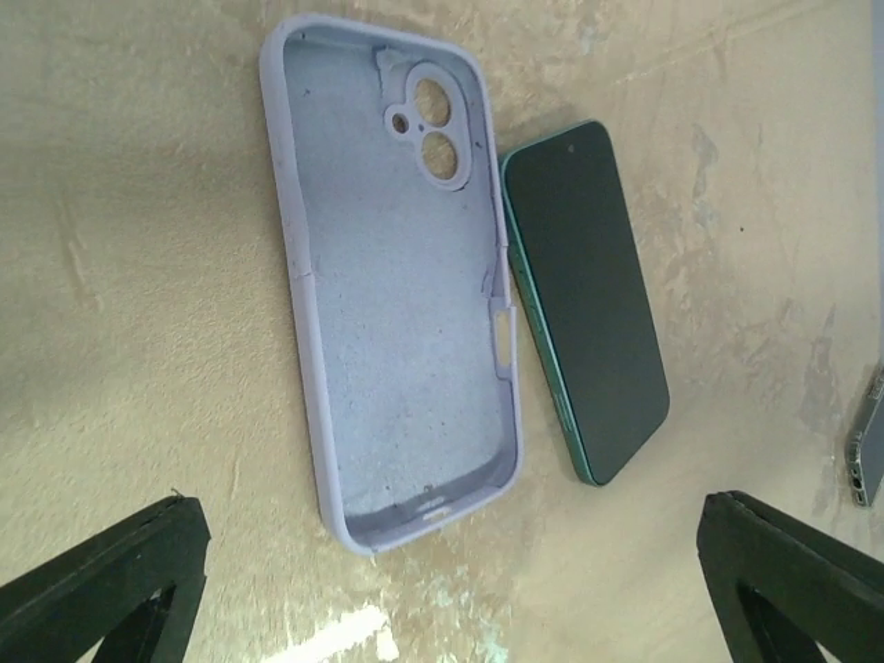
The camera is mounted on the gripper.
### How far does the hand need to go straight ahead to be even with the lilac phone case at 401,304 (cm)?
8.5 cm.

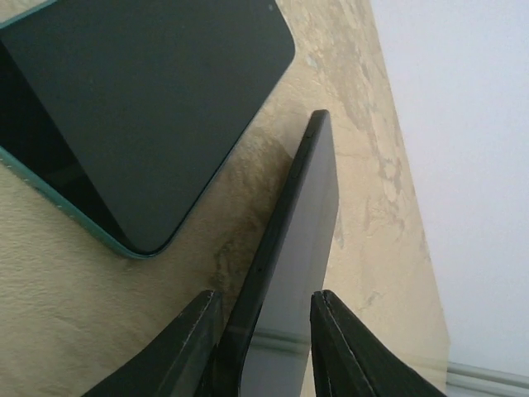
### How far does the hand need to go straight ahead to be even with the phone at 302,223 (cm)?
3.9 cm.

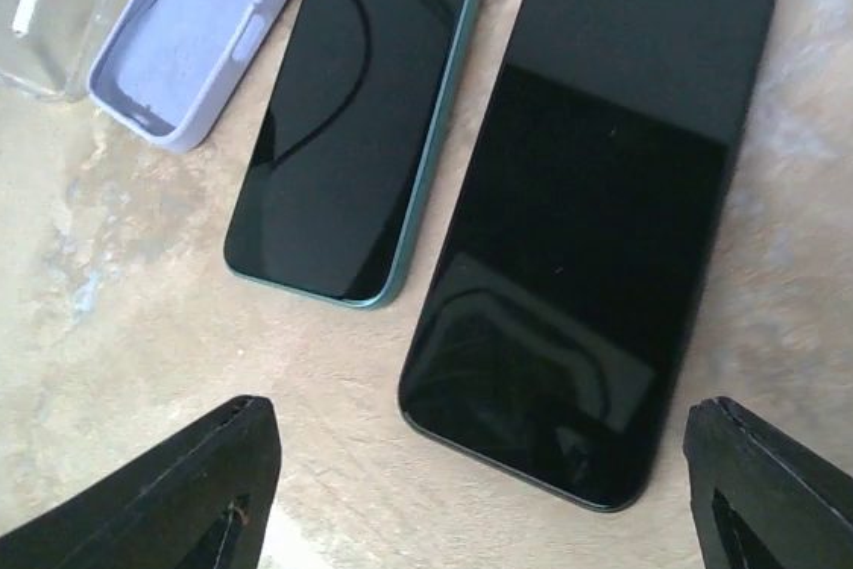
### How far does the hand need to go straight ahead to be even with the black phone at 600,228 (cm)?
6.8 cm.

